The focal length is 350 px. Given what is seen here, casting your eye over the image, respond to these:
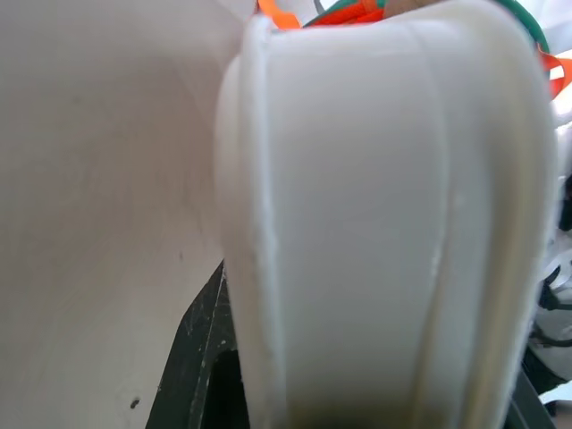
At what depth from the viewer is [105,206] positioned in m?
0.139

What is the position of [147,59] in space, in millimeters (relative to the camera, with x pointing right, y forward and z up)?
(-74, 189, 84)

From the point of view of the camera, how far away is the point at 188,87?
216mm

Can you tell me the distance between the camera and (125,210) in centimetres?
14.6

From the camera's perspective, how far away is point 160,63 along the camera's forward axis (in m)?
0.198

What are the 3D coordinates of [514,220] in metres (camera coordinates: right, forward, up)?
(0.039, 0.059, -0.001)

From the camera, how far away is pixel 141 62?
18.4 centimetres

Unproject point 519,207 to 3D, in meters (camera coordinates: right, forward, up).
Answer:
(0.039, 0.058, 0.001)

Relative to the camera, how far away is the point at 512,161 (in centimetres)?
5.8

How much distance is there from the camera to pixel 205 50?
9.77 inches

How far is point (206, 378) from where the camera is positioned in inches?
2.37

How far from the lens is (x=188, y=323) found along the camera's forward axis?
0.068 metres
